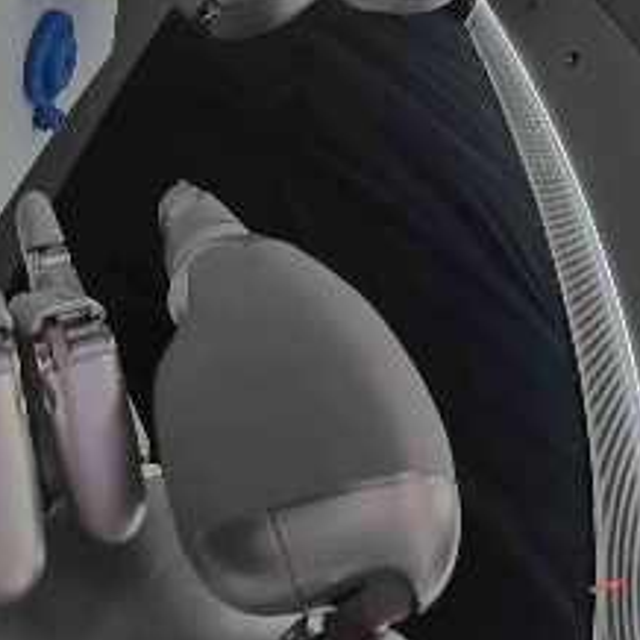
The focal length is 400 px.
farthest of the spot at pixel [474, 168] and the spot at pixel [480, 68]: The spot at pixel [480, 68]
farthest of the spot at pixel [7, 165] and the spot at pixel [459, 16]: The spot at pixel [459, 16]
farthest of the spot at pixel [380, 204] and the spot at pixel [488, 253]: The spot at pixel [488, 253]
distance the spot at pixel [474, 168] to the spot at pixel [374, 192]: 0.80 meters
